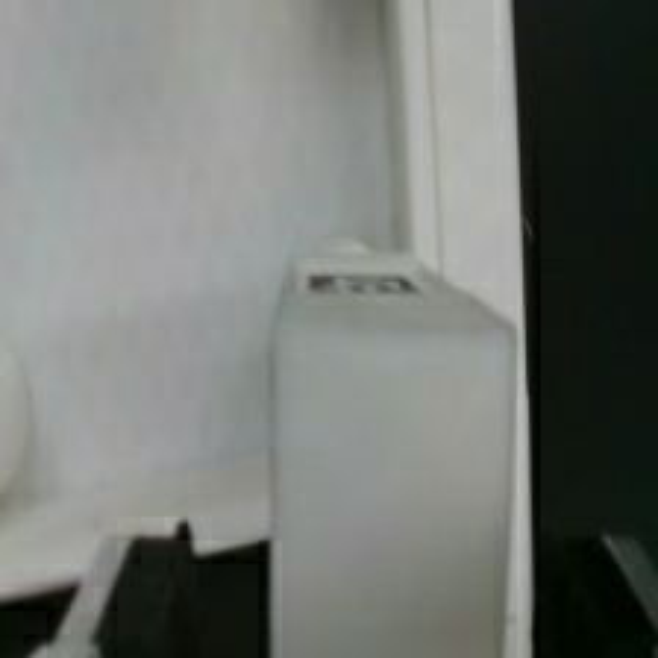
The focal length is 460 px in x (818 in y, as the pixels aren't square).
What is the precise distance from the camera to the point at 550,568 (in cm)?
7.8

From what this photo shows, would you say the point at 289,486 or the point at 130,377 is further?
the point at 130,377

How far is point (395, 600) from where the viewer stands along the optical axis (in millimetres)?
61

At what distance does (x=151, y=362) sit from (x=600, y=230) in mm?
145

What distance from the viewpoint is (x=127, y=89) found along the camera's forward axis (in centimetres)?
13.9

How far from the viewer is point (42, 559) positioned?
0.416 feet

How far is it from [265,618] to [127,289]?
0.08 metres

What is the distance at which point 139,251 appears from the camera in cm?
14.4

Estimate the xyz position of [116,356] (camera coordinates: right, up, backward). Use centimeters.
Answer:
(-6.9, -0.6, -14.7)

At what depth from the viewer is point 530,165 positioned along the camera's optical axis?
14.6 cm

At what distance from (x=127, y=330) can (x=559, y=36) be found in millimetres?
143

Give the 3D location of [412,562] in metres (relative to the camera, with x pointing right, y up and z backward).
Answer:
(0.010, -0.017, -0.060)

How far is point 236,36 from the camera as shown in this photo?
0.14 metres

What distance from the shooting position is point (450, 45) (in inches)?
4.52

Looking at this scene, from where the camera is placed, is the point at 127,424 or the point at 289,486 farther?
the point at 127,424

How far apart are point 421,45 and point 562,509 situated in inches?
4.02

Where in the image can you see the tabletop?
(148, 265)
